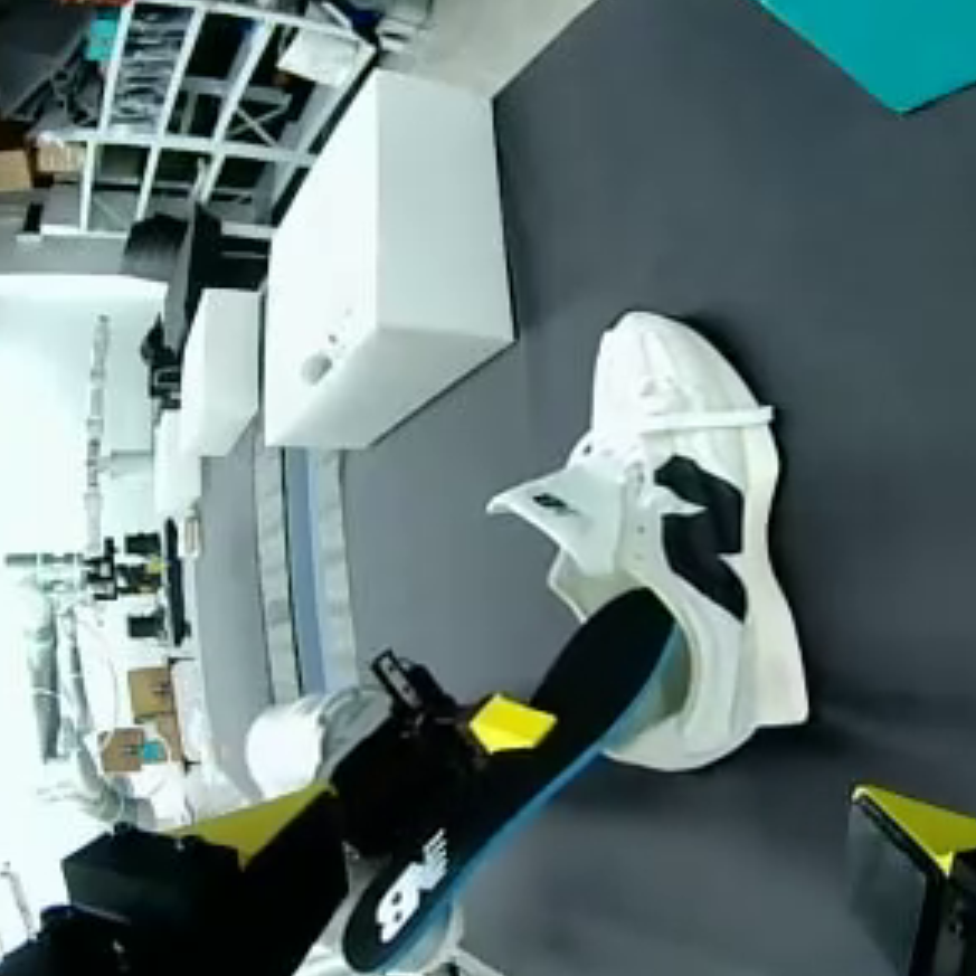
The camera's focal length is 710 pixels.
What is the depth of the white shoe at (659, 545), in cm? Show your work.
Actual size: about 14.3 cm
Edges: (557, 596), (774, 489)
Size in the image = sqrt((774 - 557)^2 + (596 - 489)^2) = 242 px
Distance from the camera = focal length * actual size / size in the image = 710 * 14.3 / 242 = 42.0 cm
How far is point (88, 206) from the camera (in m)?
3.369
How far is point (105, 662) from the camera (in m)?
3.574
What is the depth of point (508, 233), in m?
0.637
